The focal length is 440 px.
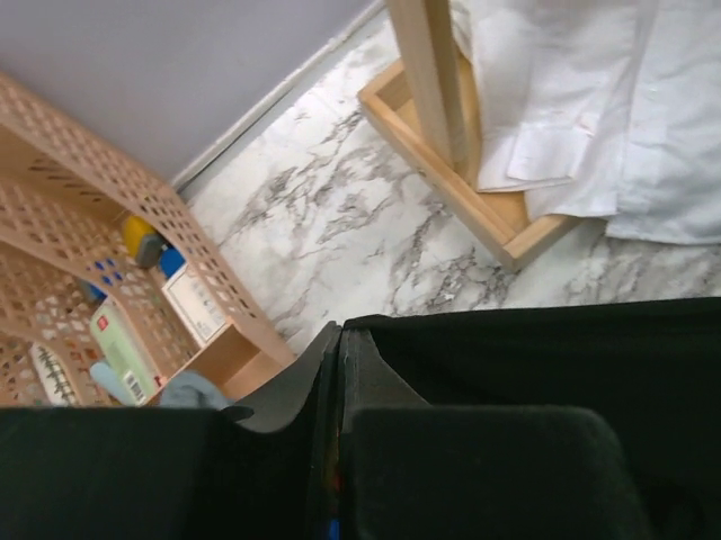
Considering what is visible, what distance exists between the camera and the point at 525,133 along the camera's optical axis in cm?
41.9

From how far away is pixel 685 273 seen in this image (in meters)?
0.375

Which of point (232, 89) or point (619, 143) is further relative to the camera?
point (232, 89)

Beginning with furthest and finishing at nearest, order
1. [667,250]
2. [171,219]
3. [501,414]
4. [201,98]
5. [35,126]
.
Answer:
[201,98] > [171,219] > [667,250] > [35,126] > [501,414]

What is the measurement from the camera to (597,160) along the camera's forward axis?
0.367m

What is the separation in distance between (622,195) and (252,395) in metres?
0.368

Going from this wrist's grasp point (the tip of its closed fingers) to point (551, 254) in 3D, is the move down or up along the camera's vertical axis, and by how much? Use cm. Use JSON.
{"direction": "up", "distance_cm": 3.8}

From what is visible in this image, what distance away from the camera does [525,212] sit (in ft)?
1.361

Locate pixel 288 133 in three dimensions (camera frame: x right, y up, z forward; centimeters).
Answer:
(-9.1, 17.1, 52.8)

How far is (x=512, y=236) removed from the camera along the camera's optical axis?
1.218 ft

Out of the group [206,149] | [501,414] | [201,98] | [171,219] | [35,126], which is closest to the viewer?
[501,414]

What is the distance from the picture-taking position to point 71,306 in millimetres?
492

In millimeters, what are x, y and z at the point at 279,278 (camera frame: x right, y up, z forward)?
(-92, -3, 480)

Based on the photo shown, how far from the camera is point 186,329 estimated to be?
49.3 centimetres

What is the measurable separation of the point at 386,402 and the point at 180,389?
0.725ft

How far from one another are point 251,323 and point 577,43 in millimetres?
392

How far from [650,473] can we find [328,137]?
0.434 meters

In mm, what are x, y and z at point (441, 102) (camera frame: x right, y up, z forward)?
(53, 121, 307)

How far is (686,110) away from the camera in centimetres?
35.2

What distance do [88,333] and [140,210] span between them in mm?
177

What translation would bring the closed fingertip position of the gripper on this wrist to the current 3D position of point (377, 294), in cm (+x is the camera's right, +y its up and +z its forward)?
(2.0, 0.0, 29.6)

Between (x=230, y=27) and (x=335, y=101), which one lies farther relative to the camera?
(x=335, y=101)

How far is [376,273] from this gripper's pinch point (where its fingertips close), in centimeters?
30.3

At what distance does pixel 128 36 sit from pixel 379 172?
0.273 meters

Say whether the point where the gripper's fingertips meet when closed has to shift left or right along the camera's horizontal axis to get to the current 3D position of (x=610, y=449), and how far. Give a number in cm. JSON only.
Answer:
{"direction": "right", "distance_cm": 2.5}

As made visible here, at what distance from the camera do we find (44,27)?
14.55 inches

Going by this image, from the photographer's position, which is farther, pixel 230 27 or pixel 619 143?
pixel 230 27
